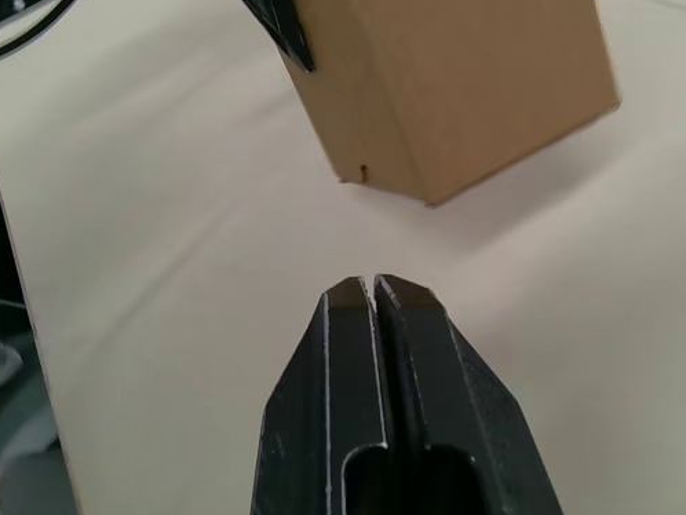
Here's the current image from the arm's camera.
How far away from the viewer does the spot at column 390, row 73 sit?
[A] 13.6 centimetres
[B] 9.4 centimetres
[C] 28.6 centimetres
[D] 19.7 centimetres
A
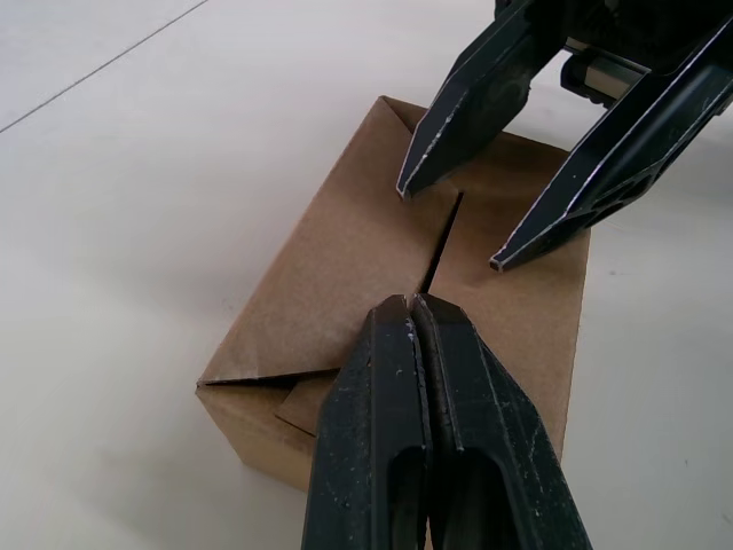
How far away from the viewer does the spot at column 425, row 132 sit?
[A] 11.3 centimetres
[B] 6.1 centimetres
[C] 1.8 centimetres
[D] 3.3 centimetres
A
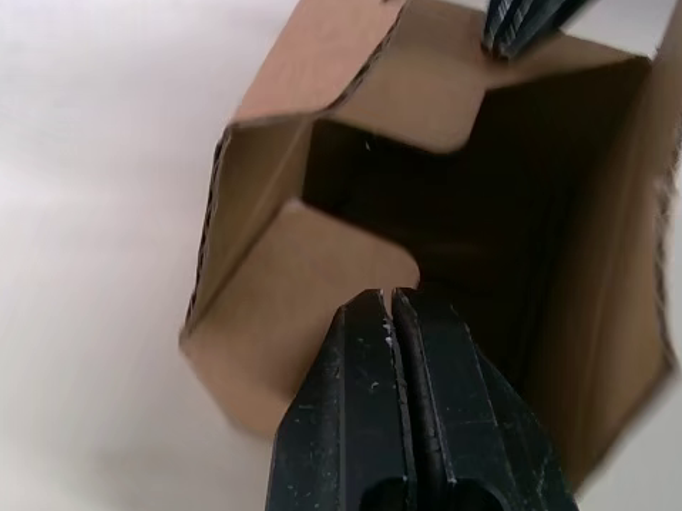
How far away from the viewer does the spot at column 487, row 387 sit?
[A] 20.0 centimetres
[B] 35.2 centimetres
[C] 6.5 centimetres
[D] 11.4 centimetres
C
